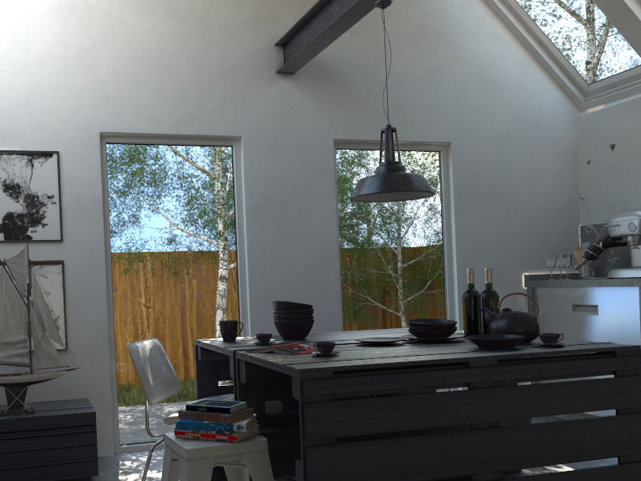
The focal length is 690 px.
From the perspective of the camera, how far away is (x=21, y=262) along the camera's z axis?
375cm

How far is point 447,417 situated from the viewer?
8.55 feet

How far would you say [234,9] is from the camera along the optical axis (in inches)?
192

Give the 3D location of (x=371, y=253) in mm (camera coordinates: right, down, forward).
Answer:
(370, 104, 5248)

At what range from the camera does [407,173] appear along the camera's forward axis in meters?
3.51

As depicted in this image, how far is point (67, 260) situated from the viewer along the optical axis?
4.27 meters

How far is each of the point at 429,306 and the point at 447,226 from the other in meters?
0.64

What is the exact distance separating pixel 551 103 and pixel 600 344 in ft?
10.7

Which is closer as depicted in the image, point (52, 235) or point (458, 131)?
point (52, 235)

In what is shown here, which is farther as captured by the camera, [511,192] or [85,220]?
[511,192]

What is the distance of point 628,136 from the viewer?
18.1 feet

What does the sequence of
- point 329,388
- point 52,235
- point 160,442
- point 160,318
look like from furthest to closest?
point 160,318 → point 52,235 → point 160,442 → point 329,388

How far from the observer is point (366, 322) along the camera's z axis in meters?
5.19

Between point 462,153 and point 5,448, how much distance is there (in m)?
3.90

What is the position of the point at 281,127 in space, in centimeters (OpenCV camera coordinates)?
(-28, -79, 495)

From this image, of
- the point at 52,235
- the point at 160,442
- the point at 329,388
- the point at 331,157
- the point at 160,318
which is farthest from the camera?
the point at 331,157

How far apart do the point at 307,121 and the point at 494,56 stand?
1689mm

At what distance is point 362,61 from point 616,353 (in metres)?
3.02

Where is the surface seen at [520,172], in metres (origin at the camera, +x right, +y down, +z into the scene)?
(1.55, -0.52, 5.74)

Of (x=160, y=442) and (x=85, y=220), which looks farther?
(x=85, y=220)

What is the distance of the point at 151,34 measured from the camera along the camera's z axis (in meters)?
4.61

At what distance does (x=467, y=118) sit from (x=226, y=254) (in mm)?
2197

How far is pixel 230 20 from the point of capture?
15.9 feet
